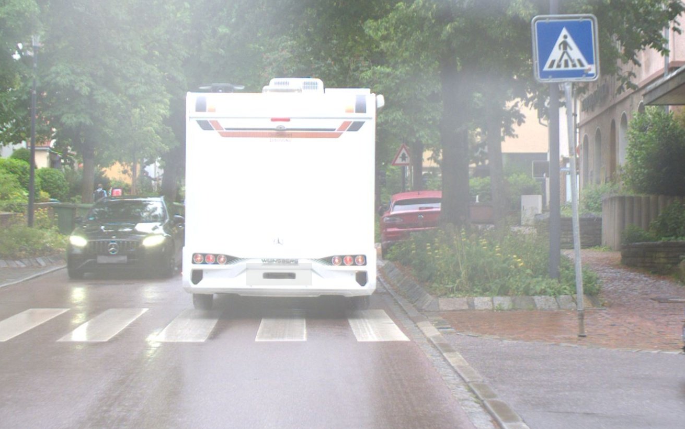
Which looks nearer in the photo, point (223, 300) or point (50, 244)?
point (223, 300)

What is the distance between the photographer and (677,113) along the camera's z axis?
3862cm

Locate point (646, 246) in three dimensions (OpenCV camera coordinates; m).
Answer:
(5.41, 0.56, 32.06)

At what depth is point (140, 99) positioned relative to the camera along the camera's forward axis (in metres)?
53.3

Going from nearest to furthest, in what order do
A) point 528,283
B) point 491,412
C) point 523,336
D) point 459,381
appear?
point 491,412
point 459,381
point 523,336
point 528,283

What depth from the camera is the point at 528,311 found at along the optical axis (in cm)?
2179

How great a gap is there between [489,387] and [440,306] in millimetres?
8673

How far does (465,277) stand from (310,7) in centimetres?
694

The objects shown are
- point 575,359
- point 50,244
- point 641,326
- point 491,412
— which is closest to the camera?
point 491,412

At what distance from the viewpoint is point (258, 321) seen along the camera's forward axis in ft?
66.6

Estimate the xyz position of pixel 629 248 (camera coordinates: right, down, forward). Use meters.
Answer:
(6.18, 0.71, 38.83)

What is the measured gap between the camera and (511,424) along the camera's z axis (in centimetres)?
1166

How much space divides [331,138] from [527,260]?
3843 millimetres

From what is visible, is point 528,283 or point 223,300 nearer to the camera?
point 223,300

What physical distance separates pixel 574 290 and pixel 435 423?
11351 mm

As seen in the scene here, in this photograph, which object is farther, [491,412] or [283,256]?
[283,256]

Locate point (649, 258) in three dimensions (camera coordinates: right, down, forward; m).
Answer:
(5.35, 0.76, 31.49)

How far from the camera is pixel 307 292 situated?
20.3 m

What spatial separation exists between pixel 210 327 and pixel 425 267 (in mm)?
10461

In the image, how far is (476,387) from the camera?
540 inches

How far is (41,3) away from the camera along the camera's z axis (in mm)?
31715

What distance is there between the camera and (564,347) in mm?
16775

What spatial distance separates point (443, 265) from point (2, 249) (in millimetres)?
12574
